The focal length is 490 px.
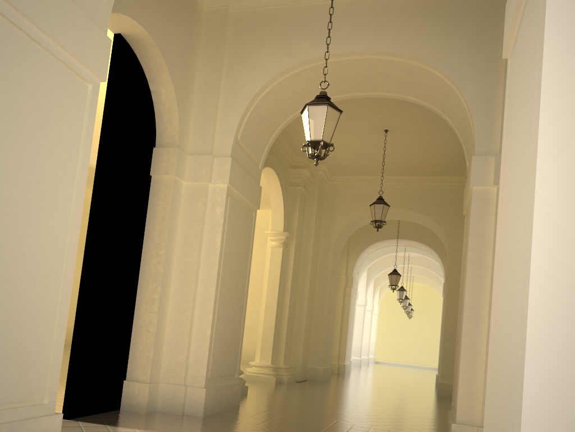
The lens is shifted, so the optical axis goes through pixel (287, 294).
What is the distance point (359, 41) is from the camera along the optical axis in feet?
24.1

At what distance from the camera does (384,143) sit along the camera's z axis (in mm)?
12116

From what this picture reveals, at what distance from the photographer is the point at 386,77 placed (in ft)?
25.9

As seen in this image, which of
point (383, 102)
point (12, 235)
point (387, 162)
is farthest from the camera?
point (387, 162)

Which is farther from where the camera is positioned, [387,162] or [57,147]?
[387,162]

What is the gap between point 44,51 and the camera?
4066 mm

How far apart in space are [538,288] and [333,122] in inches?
157

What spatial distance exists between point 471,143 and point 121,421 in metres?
6.25

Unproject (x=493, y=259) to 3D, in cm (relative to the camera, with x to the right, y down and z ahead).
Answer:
(268, -45, 639)

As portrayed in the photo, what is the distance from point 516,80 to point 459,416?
4.47m

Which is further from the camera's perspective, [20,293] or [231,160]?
[231,160]

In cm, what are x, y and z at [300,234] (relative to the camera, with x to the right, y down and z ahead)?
(40, -182, 1486)

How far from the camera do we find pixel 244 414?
26.2 feet

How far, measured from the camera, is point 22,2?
3.75m

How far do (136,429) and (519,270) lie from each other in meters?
5.01

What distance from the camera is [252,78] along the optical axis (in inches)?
305

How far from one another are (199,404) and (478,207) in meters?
4.85

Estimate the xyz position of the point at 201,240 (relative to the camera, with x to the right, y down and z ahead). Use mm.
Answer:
(-1334, -836, 7612)

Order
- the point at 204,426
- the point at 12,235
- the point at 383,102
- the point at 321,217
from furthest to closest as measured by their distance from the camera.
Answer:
the point at 321,217
the point at 383,102
the point at 204,426
the point at 12,235

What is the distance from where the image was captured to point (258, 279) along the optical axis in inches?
837

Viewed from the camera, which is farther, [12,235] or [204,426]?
[204,426]

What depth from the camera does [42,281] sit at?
4196mm

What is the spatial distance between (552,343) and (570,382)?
177 mm
